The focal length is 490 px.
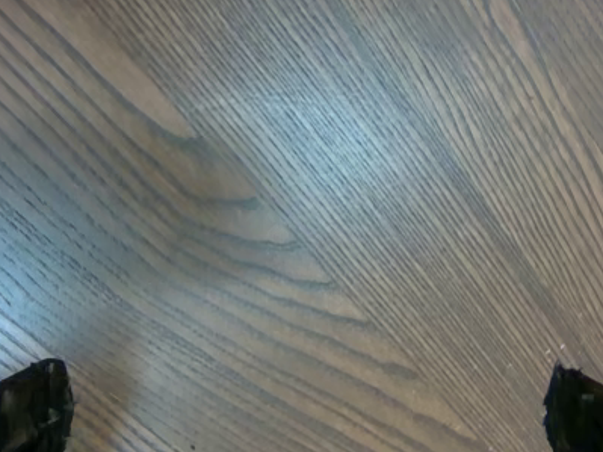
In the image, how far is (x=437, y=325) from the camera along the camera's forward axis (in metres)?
0.279

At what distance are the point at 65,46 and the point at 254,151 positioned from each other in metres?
0.090

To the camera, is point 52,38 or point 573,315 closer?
point 52,38

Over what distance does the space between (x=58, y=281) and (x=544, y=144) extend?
25.9 cm

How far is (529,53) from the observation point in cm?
25.1

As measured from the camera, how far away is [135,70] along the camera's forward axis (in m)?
0.213

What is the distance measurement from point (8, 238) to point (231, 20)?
0.452 feet

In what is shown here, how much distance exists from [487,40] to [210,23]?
0.137 m

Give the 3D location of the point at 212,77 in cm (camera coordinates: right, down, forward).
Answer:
(-4.0, -6.6, 22.0)

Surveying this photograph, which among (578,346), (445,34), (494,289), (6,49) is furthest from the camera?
(578,346)

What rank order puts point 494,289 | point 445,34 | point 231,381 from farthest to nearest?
1. point 494,289
2. point 231,381
3. point 445,34

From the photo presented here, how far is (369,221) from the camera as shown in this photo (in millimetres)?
254

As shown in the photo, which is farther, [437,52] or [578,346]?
[578,346]

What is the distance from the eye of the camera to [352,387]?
27.7 cm

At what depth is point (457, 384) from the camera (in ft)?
0.961

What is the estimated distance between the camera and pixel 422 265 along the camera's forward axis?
26.7 centimetres

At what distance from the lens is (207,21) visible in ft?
0.703

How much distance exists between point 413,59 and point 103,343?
20.5cm

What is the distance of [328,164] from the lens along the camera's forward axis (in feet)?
0.794

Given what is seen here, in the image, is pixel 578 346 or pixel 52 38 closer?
pixel 52 38

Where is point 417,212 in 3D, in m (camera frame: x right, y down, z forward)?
(0.062, -0.007, 0.259)

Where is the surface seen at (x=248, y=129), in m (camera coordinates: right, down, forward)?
(-0.024, -0.045, 0.229)

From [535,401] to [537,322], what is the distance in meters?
0.056
